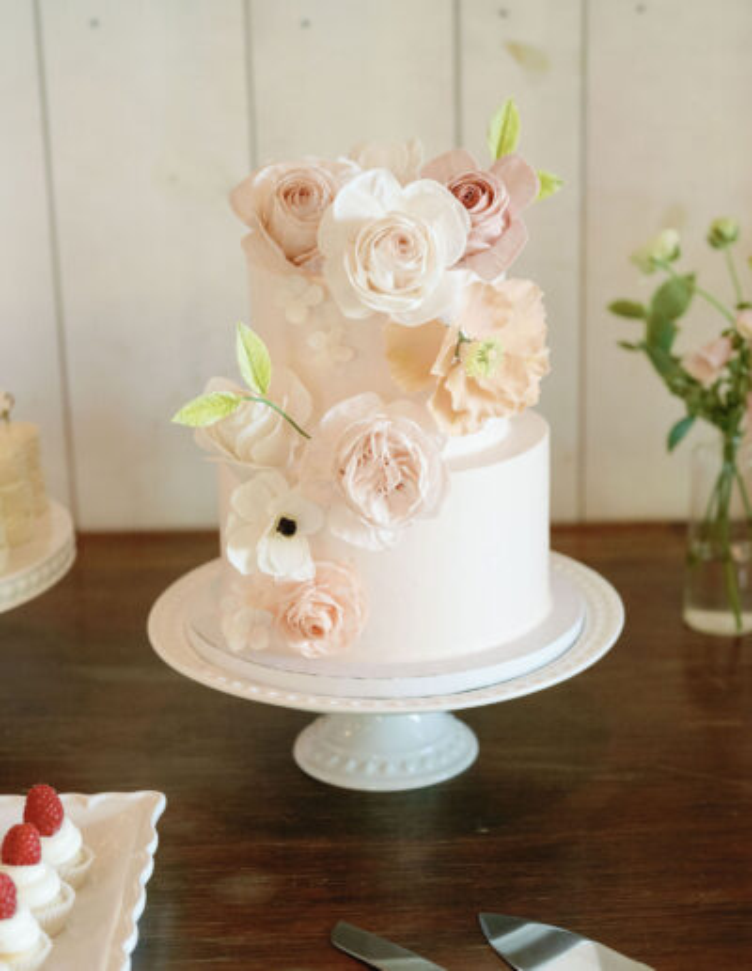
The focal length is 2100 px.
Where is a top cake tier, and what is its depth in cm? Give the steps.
Location: (397, 281)
Opposite edges: (232, 198), (544, 356)
Apparent size = sqrt((544 - 232)**2 + (356 - 198)**2) = 350 px
Real size ~ 20.5 cm
Distance from the camera = focal length * real size / apparent size = 2100 * 20.5 / 350 = 123.0 cm
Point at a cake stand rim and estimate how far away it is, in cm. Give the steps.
Location: (502, 691)
Opposite edges: (168, 665), (611, 646)
Apparent size = sqrt((611 - 168)**2 + (665 - 646)**2) = 443 px
Real size ~ 27.7 cm
Distance from the camera = focal length * real size / apparent size = 2100 * 27.7 / 443 = 131.3 cm
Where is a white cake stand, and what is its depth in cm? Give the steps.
Location: (397, 719)
Opposite edges: (172, 667), (611, 644)
Apparent size = sqrt((611 - 172)**2 + (667 - 644)**2) = 440 px
Real size ~ 28.0 cm
Distance from the camera = focal length * real size / apparent size = 2100 * 28.0 / 440 = 133.6 cm
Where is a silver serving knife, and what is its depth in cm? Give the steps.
Location: (549, 947)
Opposite edges: (484, 932), (651, 970)
Apparent size = sqrt((651 - 484)**2 + (970 - 932)**2) = 171 px
Real size ~ 9.3 cm
Distance from the camera = focal length * real size / apparent size = 2100 * 9.3 / 171 = 114.2 cm
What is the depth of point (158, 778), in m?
1.330
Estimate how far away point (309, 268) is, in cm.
124.2
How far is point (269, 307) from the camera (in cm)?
126.8
